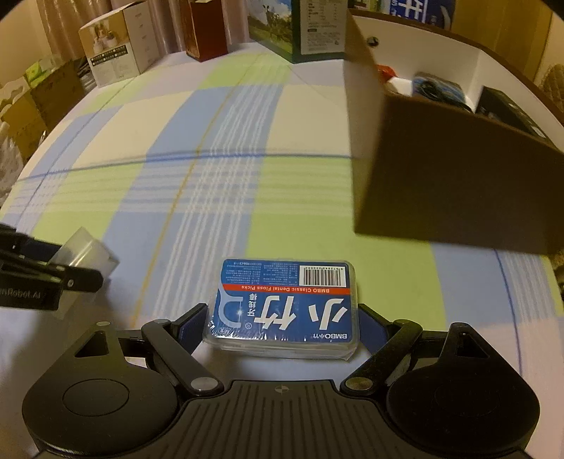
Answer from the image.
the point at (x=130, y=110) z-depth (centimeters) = 34.6
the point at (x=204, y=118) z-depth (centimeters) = 30.2
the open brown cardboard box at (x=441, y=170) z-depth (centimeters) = 12.7
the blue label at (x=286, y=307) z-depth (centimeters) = 12.5
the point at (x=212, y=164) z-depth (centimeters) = 25.1
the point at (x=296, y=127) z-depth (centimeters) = 27.6
